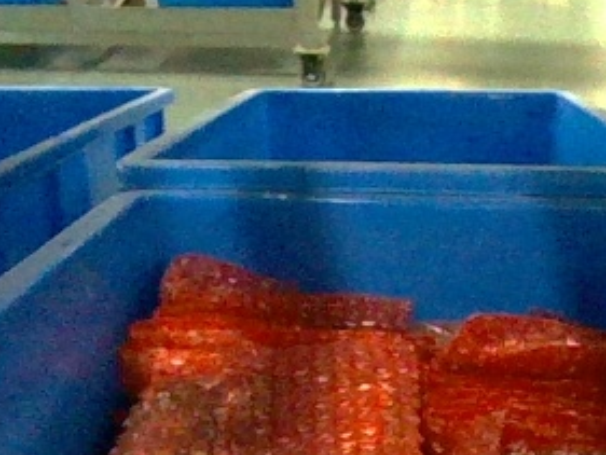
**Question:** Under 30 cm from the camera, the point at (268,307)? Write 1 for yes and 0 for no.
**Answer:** 0

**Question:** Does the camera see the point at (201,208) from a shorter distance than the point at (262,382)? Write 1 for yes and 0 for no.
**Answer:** 0

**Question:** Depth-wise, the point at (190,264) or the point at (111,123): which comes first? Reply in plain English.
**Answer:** In the depth comparison of the point at (190,264) and the point at (111,123), the closer one is the point at (190,264).

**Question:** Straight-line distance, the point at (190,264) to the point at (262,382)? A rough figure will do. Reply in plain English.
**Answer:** The vector from the point at (190,264) to the point at (262,382) has a length of 9 cm.

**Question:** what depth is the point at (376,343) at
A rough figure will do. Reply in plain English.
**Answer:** The distance from the camera to the point at (376,343) is 44 cm.

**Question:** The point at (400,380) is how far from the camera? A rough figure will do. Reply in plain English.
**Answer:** The point at (400,380) lies at roughly 40 cm from the camera.

